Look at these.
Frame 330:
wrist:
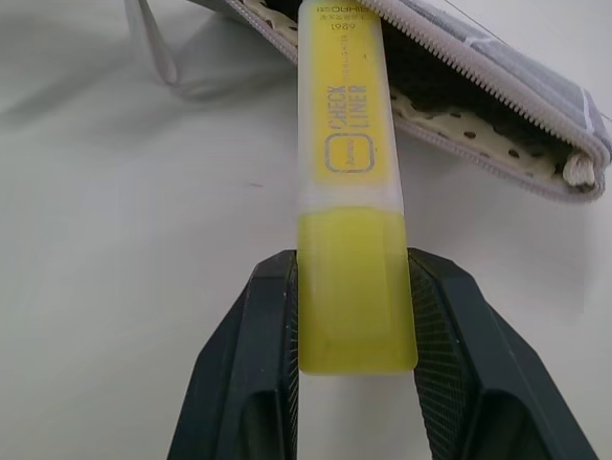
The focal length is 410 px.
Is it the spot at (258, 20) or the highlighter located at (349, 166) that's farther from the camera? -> spot at (258, 20)
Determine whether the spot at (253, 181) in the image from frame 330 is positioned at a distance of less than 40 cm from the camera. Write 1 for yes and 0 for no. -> 1
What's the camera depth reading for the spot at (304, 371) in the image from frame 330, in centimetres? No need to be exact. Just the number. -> 8
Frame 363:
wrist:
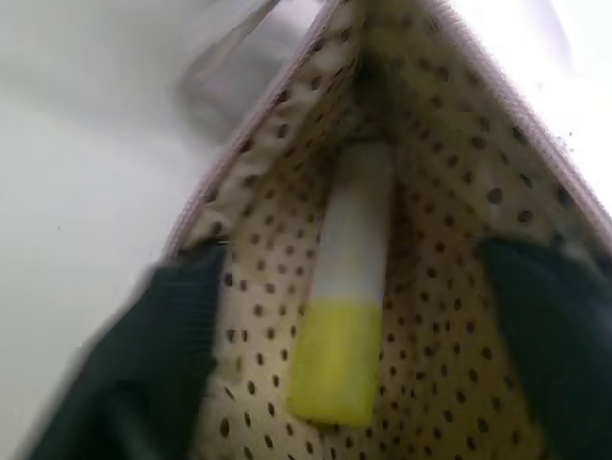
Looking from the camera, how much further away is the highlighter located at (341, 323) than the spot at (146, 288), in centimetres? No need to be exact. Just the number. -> 4
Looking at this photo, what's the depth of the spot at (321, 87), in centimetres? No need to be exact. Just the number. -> 10
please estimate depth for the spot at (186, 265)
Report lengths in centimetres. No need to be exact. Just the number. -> 8
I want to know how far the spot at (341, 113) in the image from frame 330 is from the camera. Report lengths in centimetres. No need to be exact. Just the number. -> 10
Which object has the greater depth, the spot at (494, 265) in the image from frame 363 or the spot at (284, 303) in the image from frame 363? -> spot at (284, 303) in the image from frame 363
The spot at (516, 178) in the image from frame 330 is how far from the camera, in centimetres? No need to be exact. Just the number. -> 13
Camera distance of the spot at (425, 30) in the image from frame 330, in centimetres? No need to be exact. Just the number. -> 11
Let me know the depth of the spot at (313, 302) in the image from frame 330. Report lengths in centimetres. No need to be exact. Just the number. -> 9
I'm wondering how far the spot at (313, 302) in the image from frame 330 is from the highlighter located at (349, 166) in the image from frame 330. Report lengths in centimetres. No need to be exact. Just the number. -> 3
